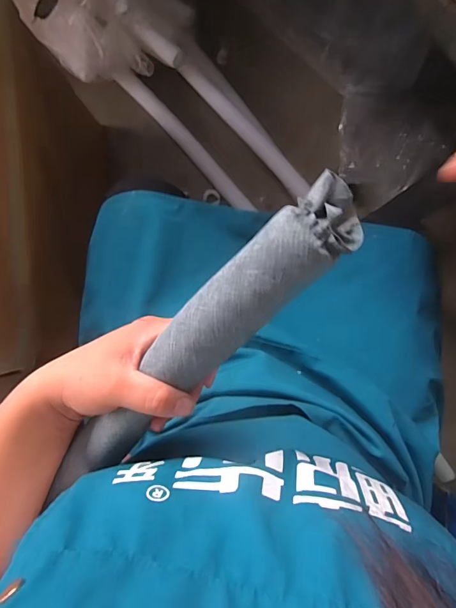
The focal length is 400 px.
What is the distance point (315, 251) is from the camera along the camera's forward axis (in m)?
0.200

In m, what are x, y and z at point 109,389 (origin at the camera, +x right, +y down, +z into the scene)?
(-0.074, 0.054, 0.249)

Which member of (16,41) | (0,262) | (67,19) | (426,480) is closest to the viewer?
(426,480)

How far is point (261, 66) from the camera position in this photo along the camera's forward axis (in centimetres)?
106.3

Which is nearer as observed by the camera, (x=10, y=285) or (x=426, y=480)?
(x=426, y=480)

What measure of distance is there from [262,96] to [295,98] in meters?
0.094

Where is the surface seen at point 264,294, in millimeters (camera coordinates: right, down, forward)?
(20, -5, 215)

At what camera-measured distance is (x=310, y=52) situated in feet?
3.306

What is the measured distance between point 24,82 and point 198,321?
597 millimetres

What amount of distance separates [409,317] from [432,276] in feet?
0.234

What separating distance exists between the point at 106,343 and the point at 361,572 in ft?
0.656

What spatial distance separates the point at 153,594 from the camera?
181mm

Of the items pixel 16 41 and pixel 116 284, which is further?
pixel 16 41

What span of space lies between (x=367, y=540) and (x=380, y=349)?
0.956 ft

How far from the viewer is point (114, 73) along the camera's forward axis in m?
0.987

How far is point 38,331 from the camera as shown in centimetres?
57.2

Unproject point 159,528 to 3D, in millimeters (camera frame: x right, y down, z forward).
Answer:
(-37, 122, 215)

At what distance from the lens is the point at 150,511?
22.4cm

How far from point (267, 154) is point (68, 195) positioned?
0.485 meters

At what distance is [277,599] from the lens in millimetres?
186

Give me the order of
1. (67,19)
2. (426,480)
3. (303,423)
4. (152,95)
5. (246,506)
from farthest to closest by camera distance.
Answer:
(152,95) → (67,19) → (426,480) → (303,423) → (246,506)

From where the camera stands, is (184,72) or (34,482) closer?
(34,482)

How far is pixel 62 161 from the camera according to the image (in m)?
0.724
